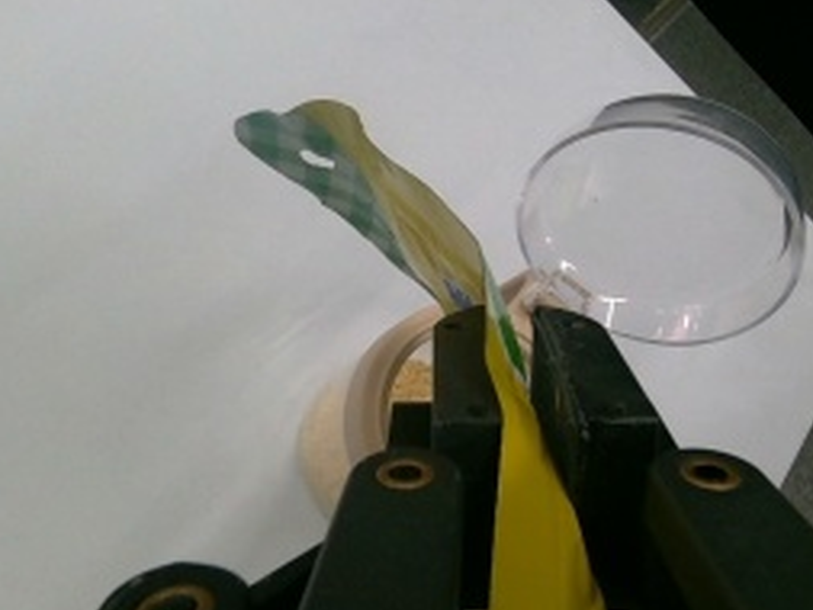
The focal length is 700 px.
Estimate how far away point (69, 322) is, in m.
0.27
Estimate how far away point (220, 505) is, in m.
0.27
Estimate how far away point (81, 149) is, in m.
0.28
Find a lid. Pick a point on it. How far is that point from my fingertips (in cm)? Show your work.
Where the fingertips would meet: at (505, 369), depth ≈ 11.2 cm
Lid: at (660, 219), depth ≈ 20.2 cm
Ahead = object depth - fingertip depth = 20.2 - 11.2 = 9.0 cm
Right of the fingertips ≈ 5.3 cm
Down from the fingertips ≈ -4.2 cm
Distance = sqrt(ahead^2 + right^2 + down^2) = sqrt(9.0^2 + 5.3^2 + (-4.2)^2) = 11.3 cm
